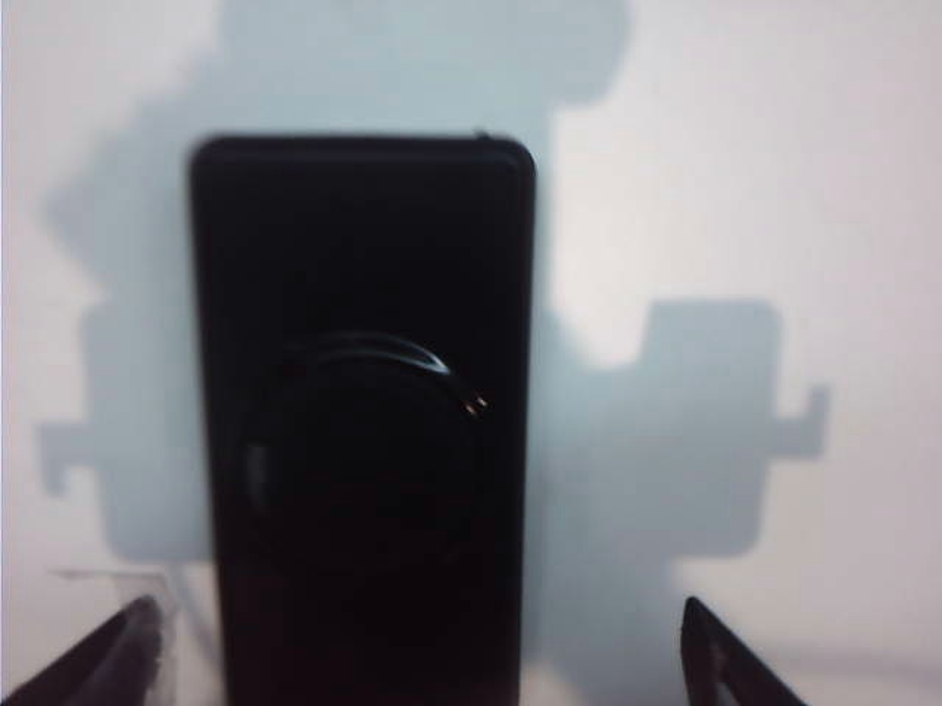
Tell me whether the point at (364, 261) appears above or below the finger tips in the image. In the image, the point at (364, 261) is above the finger tips.
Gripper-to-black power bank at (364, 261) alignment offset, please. Move the gripper 1.5 cm left and 2.7 cm up.
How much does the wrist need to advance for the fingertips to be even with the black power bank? 6.1 cm from the fingertips.
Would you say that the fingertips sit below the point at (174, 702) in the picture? No.
